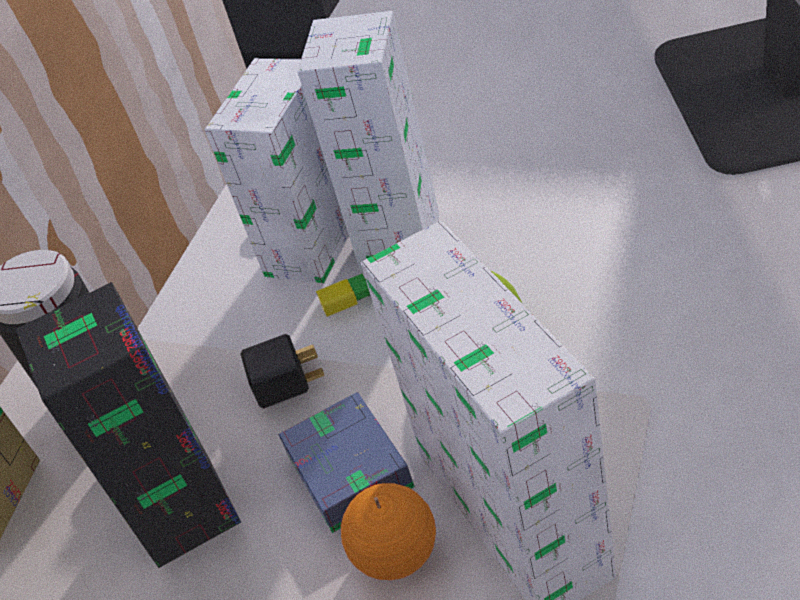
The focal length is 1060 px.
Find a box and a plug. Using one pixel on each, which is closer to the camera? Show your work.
Box: at (127, 423), depth ~ 67.8 cm
Plug: at (278, 370), depth ~ 83.9 cm
Compare the depths: 67.8 < 83.9
Closer: box
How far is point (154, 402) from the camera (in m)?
0.68
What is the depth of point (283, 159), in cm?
85.9
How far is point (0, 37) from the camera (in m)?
1.25
